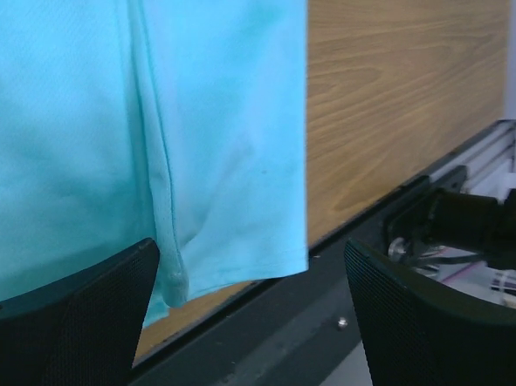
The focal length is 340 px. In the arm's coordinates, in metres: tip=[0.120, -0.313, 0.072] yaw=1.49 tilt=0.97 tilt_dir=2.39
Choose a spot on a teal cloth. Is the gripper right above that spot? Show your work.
Teal cloth: at (143, 112)
Spot straight below the gripper: (191, 227)
Gap right in the picture ≈ -0.023 m
Gap up in the picture ≈ 0.059 m
Picture right, in the arm's axes = (cos(yaw), sin(yaw)) = (cos(1.49), sin(1.49)) = (0.081, 0.997)
Picture up, in the arm's axes = (-sin(yaw), cos(yaw)) = (-0.997, 0.081)
Move = gap right × picture right + gap up × picture up = -0.023 × (0.081, 0.997) + 0.059 × (-0.997, 0.081) = (-0.061, -0.018) m
Target = tip + move = (0.120, -0.313) + (-0.061, -0.018) = (0.059, -0.331) m
Distance to move = √((-0.061)² + (-0.018)²) = 0.064 m
Lined up (within 0.02 m)? 0.064 ≥ 0.02, so no
